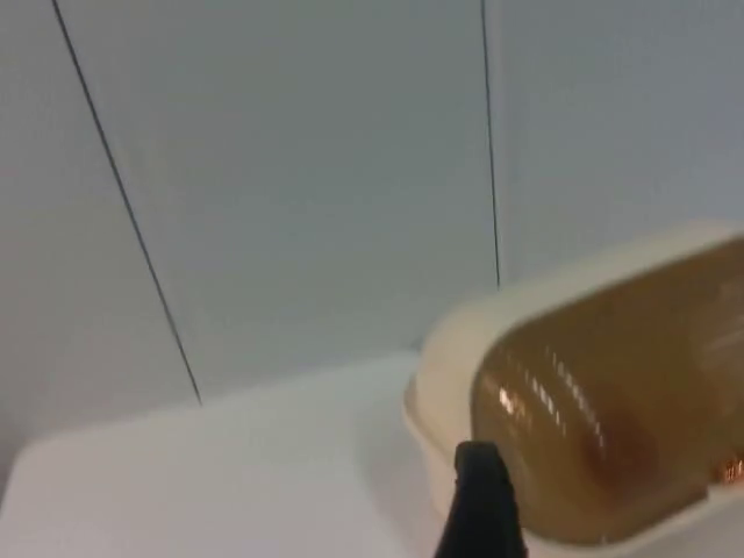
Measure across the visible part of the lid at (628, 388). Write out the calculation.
True span ≈ 16.0 cm
Opposite edges: (591, 294), (676, 511)
Apparent span = √((676 - 591)² + (511 - 294)²) = 233 px
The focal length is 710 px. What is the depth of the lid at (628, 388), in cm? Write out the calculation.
Distance = focal length × true span / apparent span = 710 × 16.0 / 233 = 48.8 cm
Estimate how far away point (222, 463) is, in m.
0.777
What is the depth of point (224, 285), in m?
0.810
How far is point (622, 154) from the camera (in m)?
0.844
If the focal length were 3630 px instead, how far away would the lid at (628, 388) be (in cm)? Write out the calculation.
Distance = focal length × true span / apparent span = 3630 × 16.0 / 233 = 249.3 cm
